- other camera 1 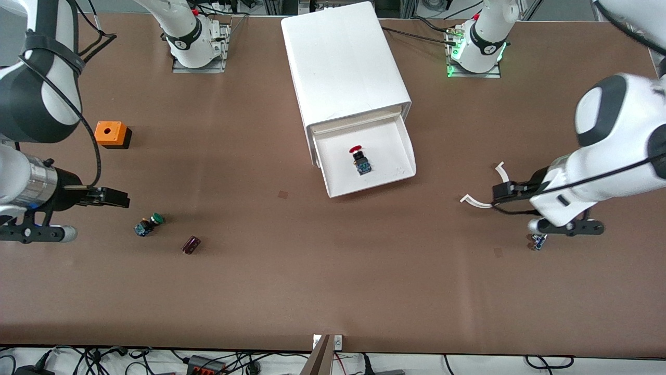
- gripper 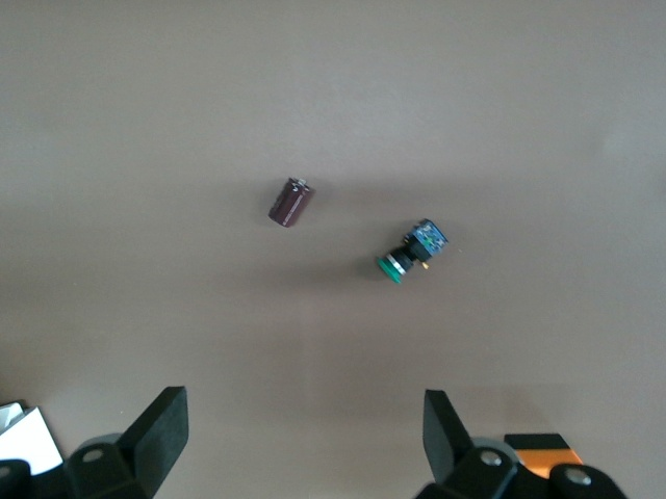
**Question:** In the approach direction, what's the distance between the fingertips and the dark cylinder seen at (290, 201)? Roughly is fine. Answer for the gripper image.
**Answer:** Approx. 30 cm.

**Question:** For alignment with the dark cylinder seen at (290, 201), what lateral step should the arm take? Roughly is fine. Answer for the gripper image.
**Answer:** Left 4 cm.

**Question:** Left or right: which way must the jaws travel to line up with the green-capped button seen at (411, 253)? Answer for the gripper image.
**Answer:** Right.

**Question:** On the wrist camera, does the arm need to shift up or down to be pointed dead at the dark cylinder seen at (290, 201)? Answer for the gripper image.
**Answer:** Up.

